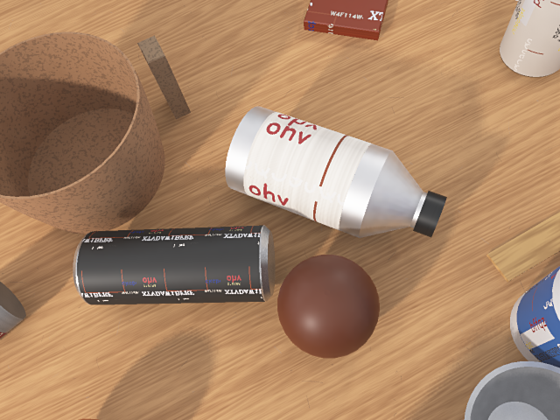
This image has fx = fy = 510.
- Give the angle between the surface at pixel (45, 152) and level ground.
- 0°
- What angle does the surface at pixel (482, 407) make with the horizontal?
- 61°
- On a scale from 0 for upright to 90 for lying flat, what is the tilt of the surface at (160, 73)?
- 0°
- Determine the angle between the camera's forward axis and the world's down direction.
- 24°
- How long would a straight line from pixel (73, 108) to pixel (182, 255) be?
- 0.20 m
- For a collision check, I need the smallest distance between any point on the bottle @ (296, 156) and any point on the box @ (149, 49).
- 0.08 m
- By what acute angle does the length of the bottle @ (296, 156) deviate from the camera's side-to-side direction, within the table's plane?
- 25°
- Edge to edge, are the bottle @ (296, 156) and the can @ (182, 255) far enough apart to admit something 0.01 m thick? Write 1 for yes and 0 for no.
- 1
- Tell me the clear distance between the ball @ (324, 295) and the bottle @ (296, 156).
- 0.02 m
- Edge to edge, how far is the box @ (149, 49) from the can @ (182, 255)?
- 0.12 m
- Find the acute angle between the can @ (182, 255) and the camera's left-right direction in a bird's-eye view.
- 0°
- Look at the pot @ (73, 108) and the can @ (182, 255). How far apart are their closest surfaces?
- 0.01 m
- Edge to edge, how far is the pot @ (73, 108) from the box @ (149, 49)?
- 0.01 m
